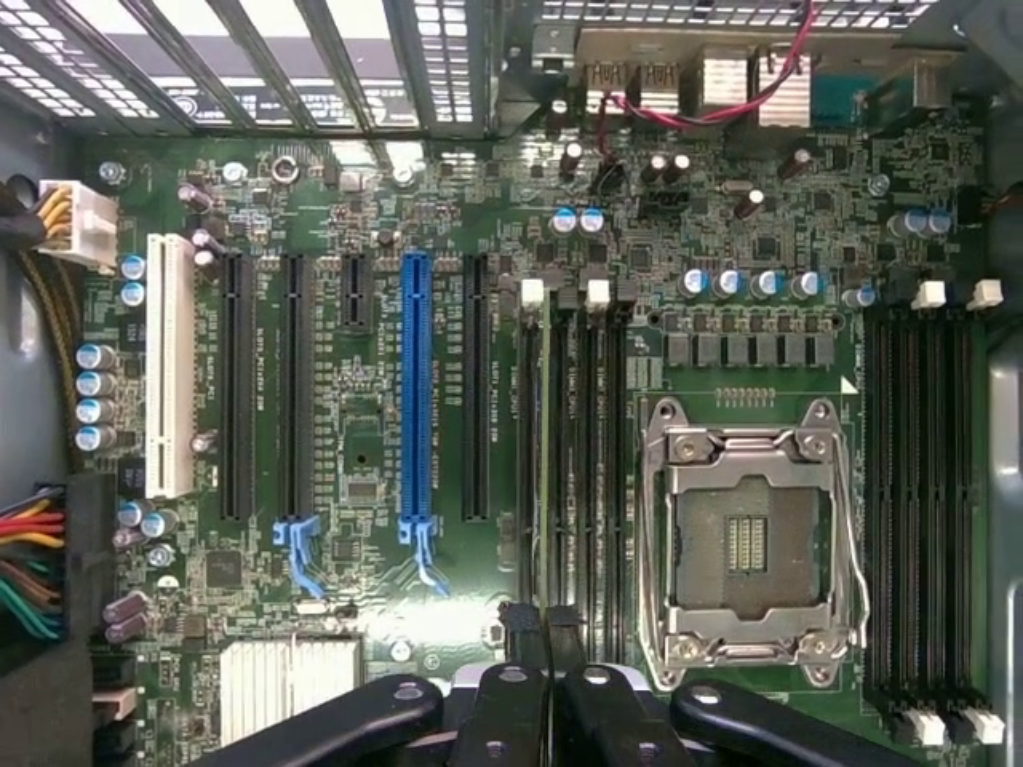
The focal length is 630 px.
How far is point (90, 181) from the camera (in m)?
0.218
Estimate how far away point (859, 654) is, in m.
0.226
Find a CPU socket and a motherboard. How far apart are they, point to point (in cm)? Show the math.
CPU socket: at (747, 560), depth ≈ 22.3 cm
Motherboard: at (459, 382), depth ≈ 22.2 cm
Offset in the image plane ≈ 12.0 cm
Depth offset = 22.3 − 22.2 = 0.1 cm
Distance = √(offset in the image plane² + depth offset²) = √(12.0² + 0.1²) = 12.0 cm
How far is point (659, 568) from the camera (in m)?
0.222
